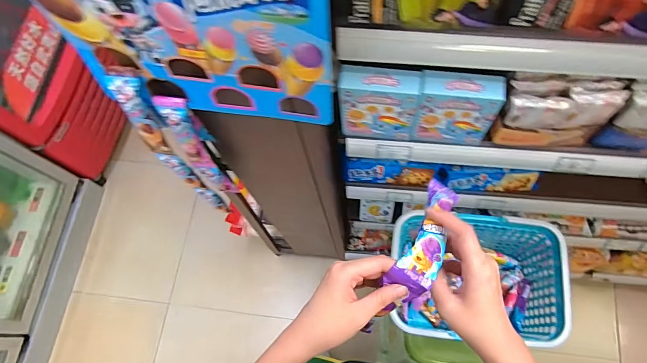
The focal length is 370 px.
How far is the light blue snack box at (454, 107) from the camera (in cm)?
60.8
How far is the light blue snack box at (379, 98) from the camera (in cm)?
61.5
